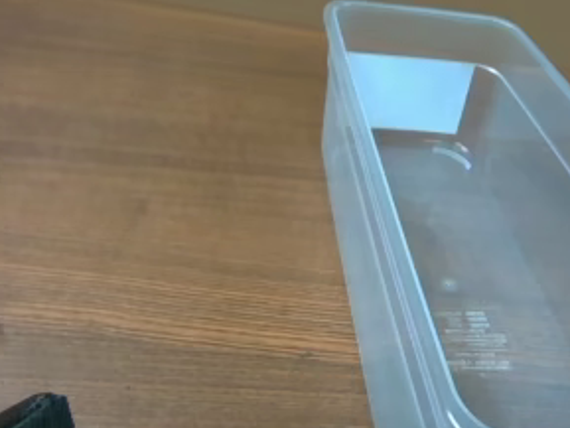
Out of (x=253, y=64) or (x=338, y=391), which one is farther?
(x=253, y=64)

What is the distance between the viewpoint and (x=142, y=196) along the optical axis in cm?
38.7

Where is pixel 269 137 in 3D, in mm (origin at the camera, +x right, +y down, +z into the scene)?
(-9, -54, 451)

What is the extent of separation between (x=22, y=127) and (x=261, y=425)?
10.25 inches

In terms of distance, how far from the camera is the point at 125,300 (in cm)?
32.4

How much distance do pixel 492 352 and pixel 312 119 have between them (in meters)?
0.228

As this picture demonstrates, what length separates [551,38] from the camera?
1.904 ft

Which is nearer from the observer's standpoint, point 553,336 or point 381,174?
point 381,174

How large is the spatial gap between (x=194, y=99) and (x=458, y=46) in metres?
0.193

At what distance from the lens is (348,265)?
0.343 meters

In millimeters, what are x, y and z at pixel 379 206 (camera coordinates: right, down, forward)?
(36, -3, 239)

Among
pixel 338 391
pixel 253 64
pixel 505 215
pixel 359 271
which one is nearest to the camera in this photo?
pixel 338 391

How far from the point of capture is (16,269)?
335mm

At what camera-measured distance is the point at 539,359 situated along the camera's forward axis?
0.311m

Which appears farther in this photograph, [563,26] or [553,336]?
[563,26]

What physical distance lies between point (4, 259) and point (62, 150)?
9.7 centimetres

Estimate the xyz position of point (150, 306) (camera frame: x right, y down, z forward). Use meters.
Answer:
(-0.063, 0.044, 0.322)

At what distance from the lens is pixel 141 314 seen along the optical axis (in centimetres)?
31.8

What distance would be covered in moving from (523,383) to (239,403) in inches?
5.33

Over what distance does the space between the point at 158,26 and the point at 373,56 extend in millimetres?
231

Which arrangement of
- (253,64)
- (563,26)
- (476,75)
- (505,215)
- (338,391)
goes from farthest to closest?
(563,26), (253,64), (476,75), (505,215), (338,391)

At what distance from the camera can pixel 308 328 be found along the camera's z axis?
31.9 centimetres

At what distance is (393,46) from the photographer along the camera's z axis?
41.2 centimetres
